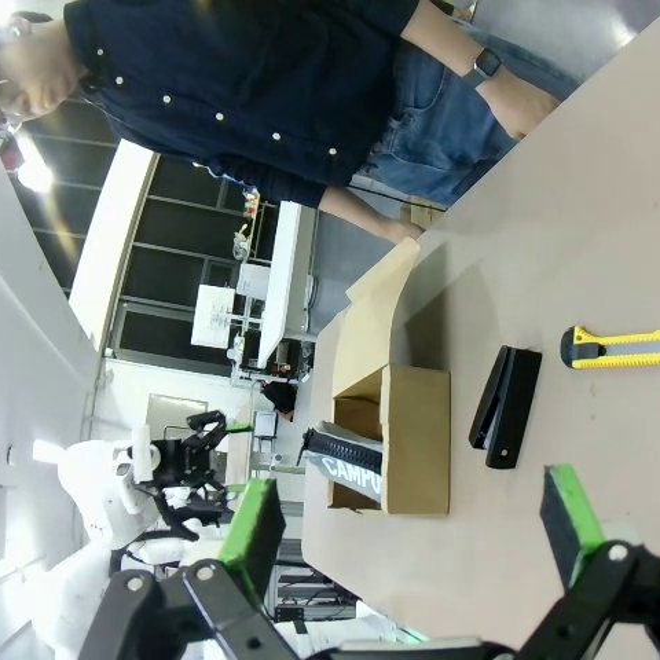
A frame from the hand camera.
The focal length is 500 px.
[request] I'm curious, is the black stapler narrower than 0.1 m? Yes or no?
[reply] Yes.
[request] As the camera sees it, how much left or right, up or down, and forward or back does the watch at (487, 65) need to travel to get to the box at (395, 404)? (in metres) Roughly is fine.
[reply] left: 0.13, down: 0.47, back: 0.04
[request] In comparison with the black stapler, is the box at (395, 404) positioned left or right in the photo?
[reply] left
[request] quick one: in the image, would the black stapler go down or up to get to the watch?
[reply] up
